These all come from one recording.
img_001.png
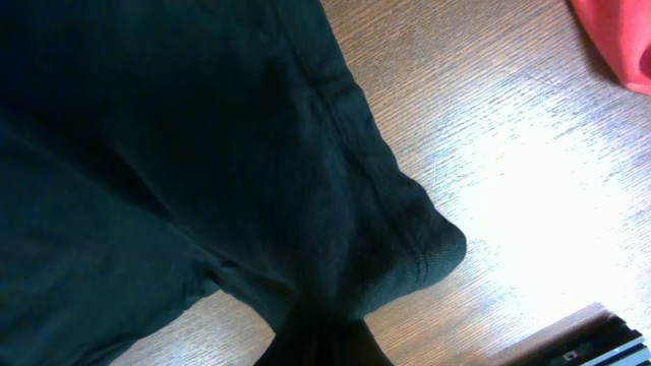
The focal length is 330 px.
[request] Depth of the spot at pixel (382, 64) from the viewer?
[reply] About 7.7 in.
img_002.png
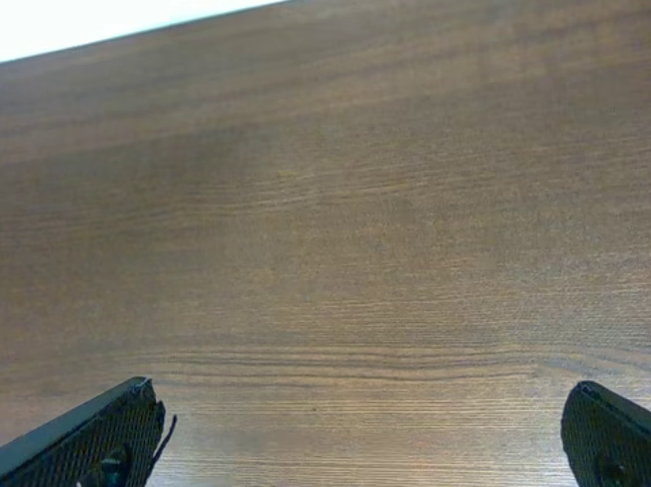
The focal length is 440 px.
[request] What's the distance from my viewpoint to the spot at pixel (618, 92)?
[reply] Depth: 14.9 in.
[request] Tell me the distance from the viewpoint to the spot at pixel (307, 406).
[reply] Estimated at 15.9 in.
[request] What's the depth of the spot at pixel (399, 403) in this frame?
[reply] The camera is 14.9 in from the spot at pixel (399, 403).
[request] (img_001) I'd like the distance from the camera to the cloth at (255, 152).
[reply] Roughly 7.4 in.
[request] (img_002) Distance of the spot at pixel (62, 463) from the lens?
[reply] About 2.7 in from the camera.
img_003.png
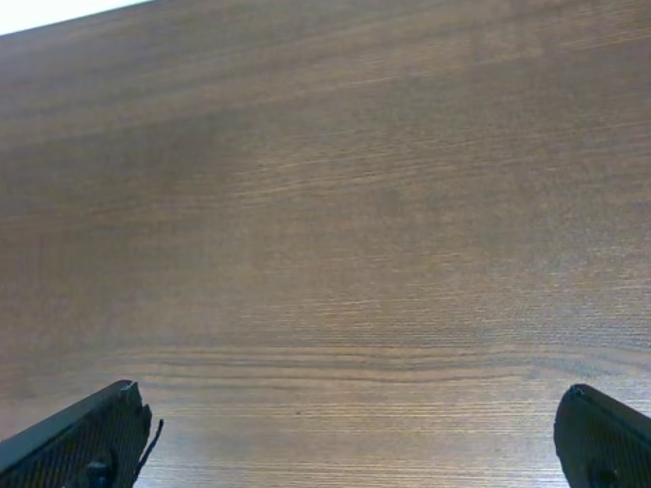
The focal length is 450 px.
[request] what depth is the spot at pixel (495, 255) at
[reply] It's 14.4 in away.
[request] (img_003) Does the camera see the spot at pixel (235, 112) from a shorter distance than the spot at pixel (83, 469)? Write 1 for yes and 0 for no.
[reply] 0
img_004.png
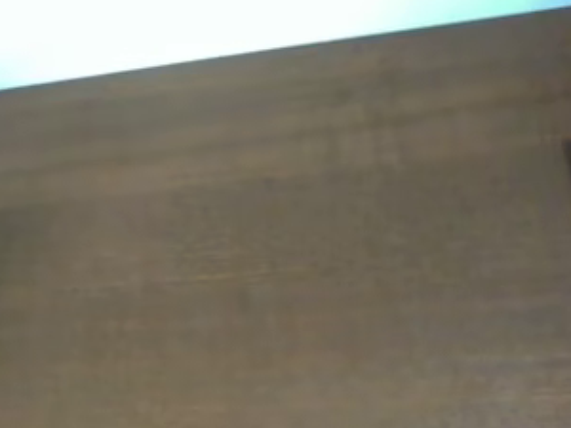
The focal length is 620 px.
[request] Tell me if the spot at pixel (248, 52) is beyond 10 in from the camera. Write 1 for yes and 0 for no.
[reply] 1
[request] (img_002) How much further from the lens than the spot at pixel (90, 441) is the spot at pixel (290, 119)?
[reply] Just about 15.5 in.
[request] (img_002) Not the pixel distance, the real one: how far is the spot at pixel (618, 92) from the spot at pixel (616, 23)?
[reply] Around 2.9 in.
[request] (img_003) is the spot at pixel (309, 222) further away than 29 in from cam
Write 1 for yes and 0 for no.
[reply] 0
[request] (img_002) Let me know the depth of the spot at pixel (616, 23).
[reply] Maybe 15.4 in.
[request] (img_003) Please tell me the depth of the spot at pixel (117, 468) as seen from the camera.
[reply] I'd estimate 3.4 in.
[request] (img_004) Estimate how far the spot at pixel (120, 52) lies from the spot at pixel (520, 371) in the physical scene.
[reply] Just about 17.9 in.
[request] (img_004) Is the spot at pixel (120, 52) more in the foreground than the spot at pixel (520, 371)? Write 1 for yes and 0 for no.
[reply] 0
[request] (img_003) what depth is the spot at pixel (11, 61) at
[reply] It's roughly 21.7 in from the lens.
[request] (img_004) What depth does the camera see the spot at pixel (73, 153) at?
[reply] I'd say 23.1 in.
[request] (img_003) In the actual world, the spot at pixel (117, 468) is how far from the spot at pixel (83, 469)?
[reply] Close to 0.4 in.
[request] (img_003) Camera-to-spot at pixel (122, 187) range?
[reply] Maybe 18.8 in.
